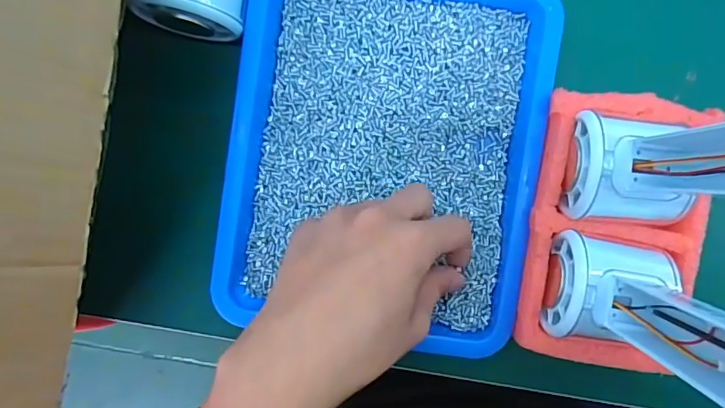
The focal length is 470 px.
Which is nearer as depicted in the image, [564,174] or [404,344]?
[404,344]

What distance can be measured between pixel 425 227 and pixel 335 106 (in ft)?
0.343

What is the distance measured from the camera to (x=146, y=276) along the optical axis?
0.312 meters

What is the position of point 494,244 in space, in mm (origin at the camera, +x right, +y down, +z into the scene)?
(79, 24, 274)

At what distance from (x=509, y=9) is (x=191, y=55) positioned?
0.212 metres

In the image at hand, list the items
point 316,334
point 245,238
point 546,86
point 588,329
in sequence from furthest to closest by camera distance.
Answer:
point 245,238
point 546,86
point 588,329
point 316,334

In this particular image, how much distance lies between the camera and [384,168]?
0.280 m

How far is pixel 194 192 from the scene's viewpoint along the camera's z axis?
1.141ft

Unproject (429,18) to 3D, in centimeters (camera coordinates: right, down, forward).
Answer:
(4.0, -10.9, 27.5)

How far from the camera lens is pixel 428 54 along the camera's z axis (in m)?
0.278

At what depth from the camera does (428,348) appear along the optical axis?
0.885 ft

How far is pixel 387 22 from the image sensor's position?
279 mm

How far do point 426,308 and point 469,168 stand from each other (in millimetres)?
93

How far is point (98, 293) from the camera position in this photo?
0.924 feet

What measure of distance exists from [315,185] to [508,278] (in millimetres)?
124

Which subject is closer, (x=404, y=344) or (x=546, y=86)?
(x=404, y=344)

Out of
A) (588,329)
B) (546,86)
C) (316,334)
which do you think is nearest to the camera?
(316,334)

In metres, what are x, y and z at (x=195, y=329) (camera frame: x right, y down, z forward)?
(-0.114, 0.087, 0.339)

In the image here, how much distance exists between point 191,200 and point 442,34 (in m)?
0.207

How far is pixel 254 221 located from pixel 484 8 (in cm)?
18.3

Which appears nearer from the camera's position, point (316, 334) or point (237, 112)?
point (316, 334)

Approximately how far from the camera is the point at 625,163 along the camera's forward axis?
0.212m

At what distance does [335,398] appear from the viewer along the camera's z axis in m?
0.199
